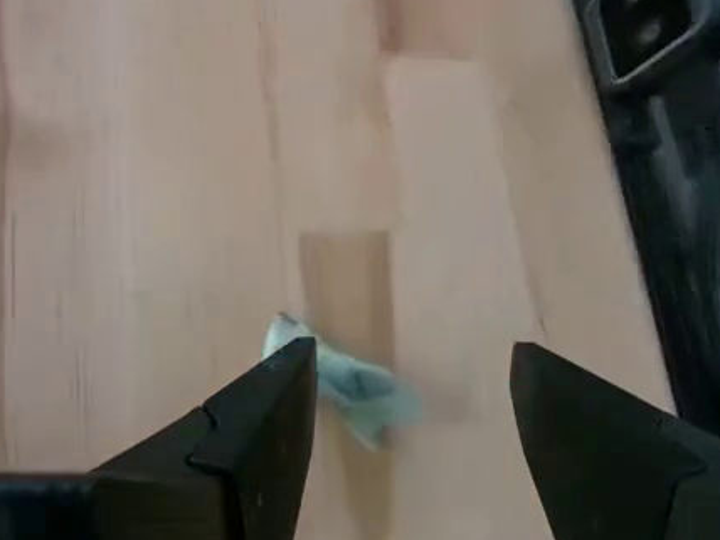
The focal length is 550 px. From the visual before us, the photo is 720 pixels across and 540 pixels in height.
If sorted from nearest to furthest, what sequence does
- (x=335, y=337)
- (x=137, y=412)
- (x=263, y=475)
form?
1. (x=263, y=475)
2. (x=137, y=412)
3. (x=335, y=337)

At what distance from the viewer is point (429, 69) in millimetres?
223

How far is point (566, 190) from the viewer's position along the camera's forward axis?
0.737 feet

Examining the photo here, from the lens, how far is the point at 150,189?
0.586ft

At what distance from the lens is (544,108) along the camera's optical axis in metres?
0.23

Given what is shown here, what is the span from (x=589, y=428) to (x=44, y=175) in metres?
0.17

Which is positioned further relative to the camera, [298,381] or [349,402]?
[349,402]

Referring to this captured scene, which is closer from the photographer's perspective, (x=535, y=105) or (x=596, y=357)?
(x=596, y=357)

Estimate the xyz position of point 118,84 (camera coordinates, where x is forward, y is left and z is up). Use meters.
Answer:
(0.185, 0.081, 0.062)

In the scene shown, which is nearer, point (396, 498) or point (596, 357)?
point (396, 498)

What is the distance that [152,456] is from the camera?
6.2cm

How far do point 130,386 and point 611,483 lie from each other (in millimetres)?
136

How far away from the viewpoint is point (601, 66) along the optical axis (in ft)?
0.78

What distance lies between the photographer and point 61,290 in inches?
6.41

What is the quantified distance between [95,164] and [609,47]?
213 mm

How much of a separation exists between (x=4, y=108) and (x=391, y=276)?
0.14m

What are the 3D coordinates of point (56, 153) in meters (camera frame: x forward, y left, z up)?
(0.173, 0.096, 0.037)

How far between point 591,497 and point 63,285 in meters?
0.15

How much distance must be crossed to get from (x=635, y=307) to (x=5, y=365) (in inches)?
8.71

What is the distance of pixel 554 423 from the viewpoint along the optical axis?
0.09 m

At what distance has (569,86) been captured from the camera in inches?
9.52

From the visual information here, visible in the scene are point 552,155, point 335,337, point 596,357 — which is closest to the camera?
point 335,337

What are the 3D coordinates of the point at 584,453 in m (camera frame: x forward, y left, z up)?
(0.076, -0.032, -0.026)
